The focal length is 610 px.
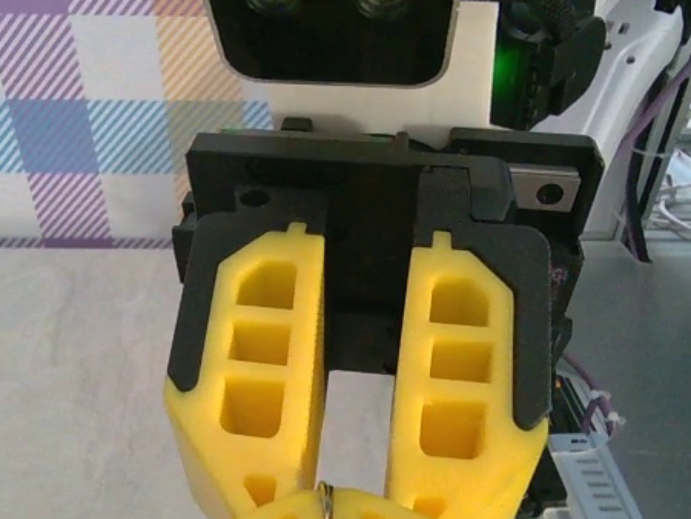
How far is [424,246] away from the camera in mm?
115

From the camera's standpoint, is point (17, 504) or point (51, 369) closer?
point (17, 504)

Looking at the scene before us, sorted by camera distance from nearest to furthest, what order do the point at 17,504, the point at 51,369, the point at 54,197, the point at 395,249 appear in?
the point at 395,249, the point at 17,504, the point at 51,369, the point at 54,197

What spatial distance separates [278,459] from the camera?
9.4 centimetres

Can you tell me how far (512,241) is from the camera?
116 millimetres

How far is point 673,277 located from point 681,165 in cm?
37.1

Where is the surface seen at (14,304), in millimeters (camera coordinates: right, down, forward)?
(-340, 46, 602)

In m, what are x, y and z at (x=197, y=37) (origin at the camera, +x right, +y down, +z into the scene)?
(-0.158, -0.235, 0.648)

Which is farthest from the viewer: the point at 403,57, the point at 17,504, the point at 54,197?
the point at 54,197

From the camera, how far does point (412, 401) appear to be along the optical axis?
0.323ft

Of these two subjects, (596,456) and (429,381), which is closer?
(429,381)

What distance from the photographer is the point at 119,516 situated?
400 millimetres

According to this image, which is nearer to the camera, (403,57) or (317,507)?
(317,507)

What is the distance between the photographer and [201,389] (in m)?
0.101

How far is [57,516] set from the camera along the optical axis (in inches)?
15.64

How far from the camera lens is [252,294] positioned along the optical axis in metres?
0.116

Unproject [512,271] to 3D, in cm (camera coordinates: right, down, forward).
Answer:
(3.1, 0.2, 11.2)

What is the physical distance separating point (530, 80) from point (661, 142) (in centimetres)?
55.2

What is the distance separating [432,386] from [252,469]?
0.032 meters

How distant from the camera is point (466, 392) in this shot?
0.099m

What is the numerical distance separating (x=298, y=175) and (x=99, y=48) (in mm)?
611

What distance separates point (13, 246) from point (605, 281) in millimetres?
716

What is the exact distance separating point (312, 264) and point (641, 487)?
434 millimetres
